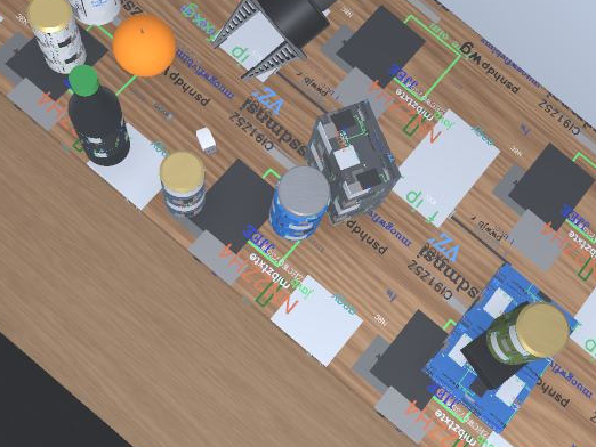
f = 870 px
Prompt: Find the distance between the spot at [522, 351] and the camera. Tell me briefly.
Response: Somewhere near 1.012 metres.

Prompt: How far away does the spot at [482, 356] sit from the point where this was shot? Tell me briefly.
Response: I'd say 1.111 metres.

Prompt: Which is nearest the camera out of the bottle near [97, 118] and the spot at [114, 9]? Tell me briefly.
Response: the bottle near [97, 118]

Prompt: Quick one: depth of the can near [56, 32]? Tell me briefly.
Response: Around 1.067 metres.

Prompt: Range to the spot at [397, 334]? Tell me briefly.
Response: Looks like 1.151 metres.

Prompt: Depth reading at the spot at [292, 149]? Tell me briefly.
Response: The camera is 1.196 metres from the spot at [292, 149].

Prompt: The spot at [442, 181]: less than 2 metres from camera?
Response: Yes.

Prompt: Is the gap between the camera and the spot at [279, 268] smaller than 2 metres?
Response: Yes.

